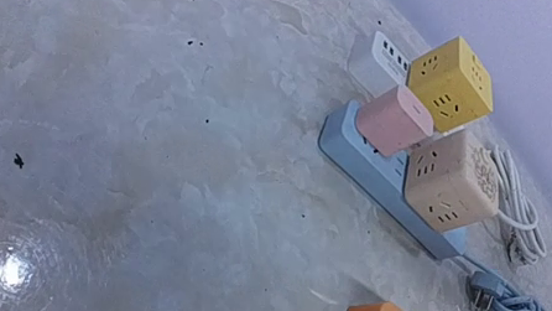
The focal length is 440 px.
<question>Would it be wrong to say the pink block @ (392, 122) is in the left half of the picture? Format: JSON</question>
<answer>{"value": "yes"}</answer>
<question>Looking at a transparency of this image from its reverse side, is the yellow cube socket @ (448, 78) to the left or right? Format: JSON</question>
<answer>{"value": "left"}</answer>
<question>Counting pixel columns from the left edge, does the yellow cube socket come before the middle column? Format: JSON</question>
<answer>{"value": "no"}</answer>
